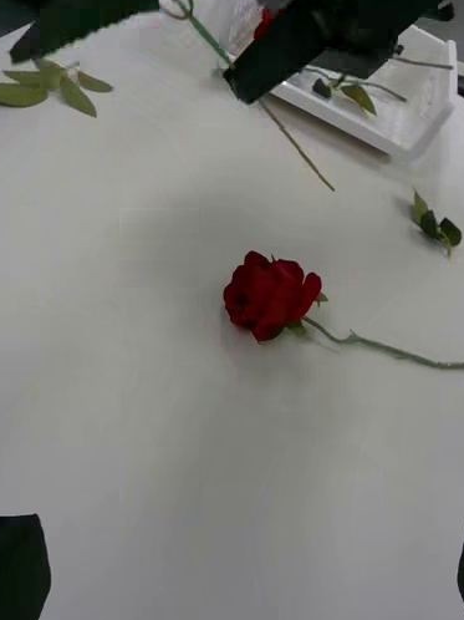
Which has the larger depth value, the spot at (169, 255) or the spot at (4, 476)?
the spot at (169, 255)
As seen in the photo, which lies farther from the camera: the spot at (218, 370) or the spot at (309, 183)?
the spot at (309, 183)
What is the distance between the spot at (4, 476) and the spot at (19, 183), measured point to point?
285 mm
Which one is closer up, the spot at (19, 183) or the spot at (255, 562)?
the spot at (255, 562)
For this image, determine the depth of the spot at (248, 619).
339 mm
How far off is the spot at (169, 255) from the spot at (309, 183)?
246 mm
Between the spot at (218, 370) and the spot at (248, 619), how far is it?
188 mm
